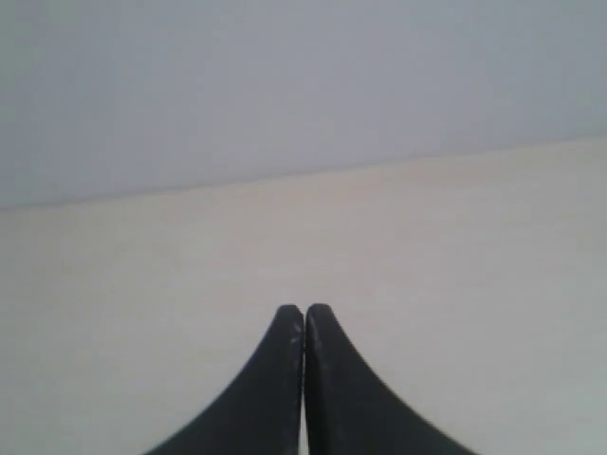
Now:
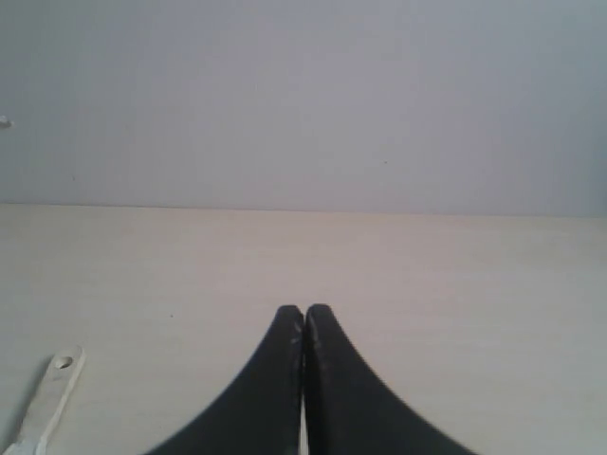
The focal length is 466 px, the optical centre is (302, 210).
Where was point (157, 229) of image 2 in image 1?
[163, 240]
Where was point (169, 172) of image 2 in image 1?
[156, 151]
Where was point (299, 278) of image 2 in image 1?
[366, 318]
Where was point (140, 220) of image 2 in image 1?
[138, 223]
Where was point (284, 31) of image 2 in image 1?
out of view
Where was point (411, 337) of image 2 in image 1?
[550, 435]
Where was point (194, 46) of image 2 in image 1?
out of view
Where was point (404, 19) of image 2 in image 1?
out of view
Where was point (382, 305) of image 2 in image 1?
[496, 365]
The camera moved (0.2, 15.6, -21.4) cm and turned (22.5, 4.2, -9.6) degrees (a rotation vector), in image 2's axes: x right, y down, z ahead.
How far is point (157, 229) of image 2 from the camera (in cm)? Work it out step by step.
Same point in image 1: (163, 240)
Lens distortion: small
With the camera's turn undone = (163, 240) rotated by (-22.5, -4.2, 9.6) degrees = (88, 410)
Disparity in y = 410 - 229 = 181 px
Pixels from centre = 410 - 210 = 200 px
Depth = (focal length × move down - pixels from centre × move ahead) / disparity = (466 × 15.6 - 200 × (-21.4)) / 181 = (7269.6 - (-4280)) / 181 = 11549.6 / 181 = 63.8 cm
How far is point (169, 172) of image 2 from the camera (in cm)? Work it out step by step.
Same point in image 1: (156, 151)
Lens distortion: small
With the camera's turn undone = (156, 151) rotated by (-22.5, -4.2, 9.6) degrees = (111, 309)
Disparity in y = 309 - 172 = 137 px
Pixels from centre = 309 - 210 = 99 px
Depth = (focal length × move down - pixels from centre × move ahead) / disparity = (466 × 15.6 - 99 × (-21.4)) / 137 = (7269.6 - (-2118.6)) / 137 = 9388.2 / 137 = 68.5 cm
